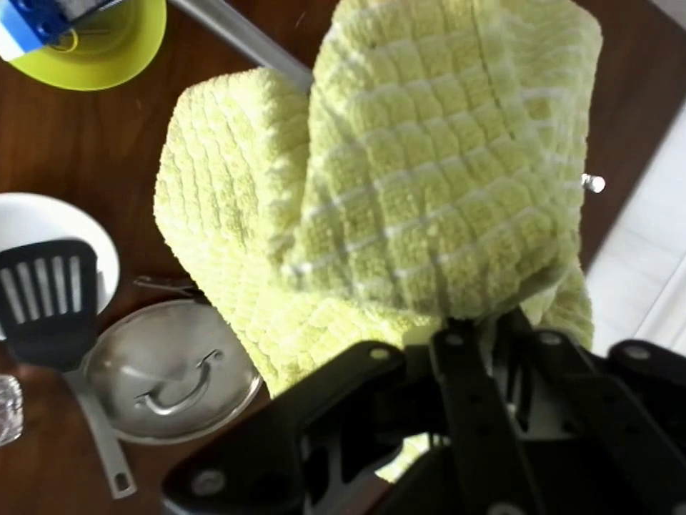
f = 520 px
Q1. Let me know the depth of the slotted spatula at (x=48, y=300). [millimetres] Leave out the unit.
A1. 472

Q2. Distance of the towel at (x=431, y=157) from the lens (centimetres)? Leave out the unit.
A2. 14.4

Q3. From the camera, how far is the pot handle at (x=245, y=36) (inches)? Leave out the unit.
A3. 14.4

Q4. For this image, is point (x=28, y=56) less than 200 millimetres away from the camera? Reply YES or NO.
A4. NO

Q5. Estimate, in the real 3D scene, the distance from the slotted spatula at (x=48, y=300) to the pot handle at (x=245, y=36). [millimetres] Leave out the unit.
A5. 286

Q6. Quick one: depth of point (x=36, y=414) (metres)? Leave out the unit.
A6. 0.556

